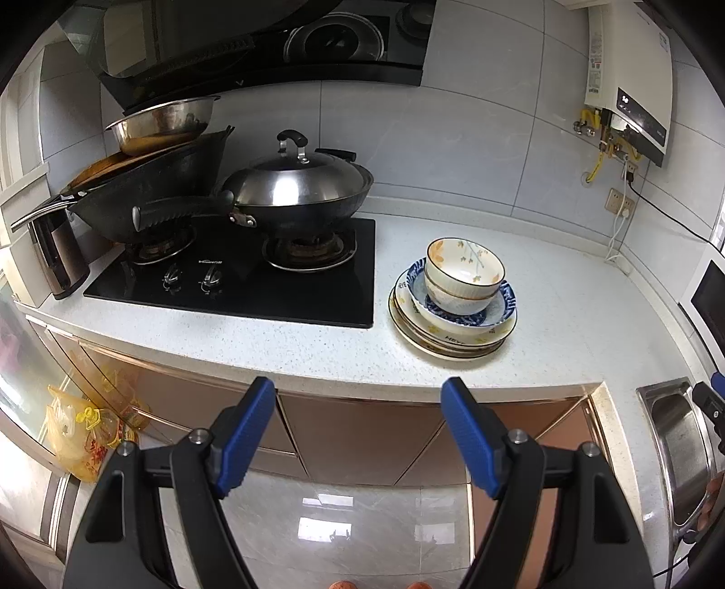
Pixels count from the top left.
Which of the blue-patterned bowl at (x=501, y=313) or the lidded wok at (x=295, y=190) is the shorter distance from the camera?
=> The blue-patterned bowl.
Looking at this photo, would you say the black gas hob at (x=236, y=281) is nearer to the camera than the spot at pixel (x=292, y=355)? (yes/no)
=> No
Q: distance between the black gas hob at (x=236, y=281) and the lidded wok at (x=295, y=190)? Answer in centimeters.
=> It's about 20.4 centimeters.
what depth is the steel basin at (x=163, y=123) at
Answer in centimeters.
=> Approximately 33.8 centimeters.
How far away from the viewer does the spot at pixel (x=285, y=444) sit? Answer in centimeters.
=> Estimated at 57.9 centimeters.
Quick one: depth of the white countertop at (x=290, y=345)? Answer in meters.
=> Its depth is about 0.391 meters.
